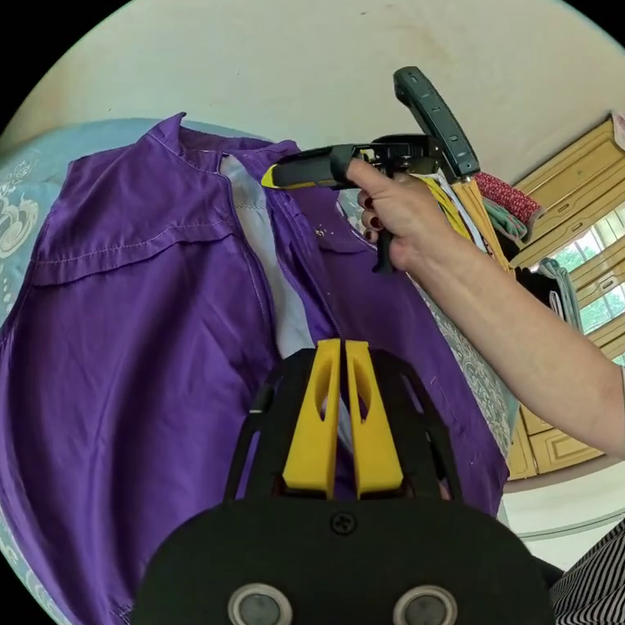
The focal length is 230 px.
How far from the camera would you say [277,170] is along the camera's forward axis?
0.212m

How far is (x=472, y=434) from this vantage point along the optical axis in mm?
273

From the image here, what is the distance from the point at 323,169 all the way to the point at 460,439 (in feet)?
1.246

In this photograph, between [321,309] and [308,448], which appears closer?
[308,448]

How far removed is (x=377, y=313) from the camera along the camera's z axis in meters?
0.289

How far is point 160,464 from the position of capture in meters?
0.102

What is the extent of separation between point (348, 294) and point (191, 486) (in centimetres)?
24.8

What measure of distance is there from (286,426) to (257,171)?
0.306 meters

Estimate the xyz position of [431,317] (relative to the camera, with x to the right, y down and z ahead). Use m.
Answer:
(0.202, 0.004, 0.359)

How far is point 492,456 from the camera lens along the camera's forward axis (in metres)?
0.264

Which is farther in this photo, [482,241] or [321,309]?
[482,241]

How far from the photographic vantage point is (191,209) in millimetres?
204

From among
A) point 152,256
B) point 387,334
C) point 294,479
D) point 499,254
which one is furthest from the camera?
point 499,254

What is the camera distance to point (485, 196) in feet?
2.254

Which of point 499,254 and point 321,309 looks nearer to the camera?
point 321,309

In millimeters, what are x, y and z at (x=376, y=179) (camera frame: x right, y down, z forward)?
(50, -115, 174)

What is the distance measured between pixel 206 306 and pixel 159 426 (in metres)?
0.092

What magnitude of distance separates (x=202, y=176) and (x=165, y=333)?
0.201 meters

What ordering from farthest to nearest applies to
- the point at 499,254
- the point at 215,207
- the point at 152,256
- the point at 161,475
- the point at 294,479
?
the point at 499,254
the point at 215,207
the point at 152,256
the point at 161,475
the point at 294,479

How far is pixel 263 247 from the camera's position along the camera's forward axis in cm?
23.4

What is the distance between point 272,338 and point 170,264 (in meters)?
0.104

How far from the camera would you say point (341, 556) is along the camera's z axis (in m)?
0.031

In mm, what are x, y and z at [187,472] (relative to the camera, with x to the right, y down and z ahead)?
(-80, 91, 106)
